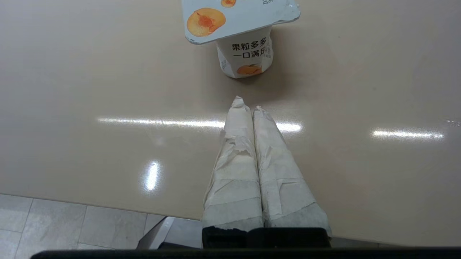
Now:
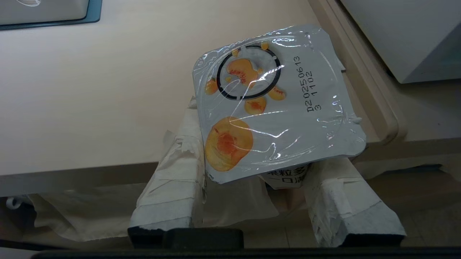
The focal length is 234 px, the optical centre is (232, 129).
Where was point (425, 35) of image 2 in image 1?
out of view
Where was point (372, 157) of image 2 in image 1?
out of view
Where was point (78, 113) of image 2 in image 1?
[155, 98]
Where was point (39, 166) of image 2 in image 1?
[99, 195]
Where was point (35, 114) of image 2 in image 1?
[94, 95]
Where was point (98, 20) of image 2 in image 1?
out of view
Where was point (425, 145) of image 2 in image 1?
out of view
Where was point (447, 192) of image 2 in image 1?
out of view
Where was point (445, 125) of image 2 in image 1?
out of view
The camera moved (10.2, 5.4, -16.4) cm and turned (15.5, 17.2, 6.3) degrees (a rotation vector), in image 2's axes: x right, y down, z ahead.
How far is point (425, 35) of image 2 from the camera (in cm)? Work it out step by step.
Match in image 1: out of view, so can't triangulate
Depth ≈ 31.8 cm
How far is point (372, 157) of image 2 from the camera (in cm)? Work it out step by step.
Match in image 1: out of view, so can't triangulate
Depth ≈ 36.9 cm
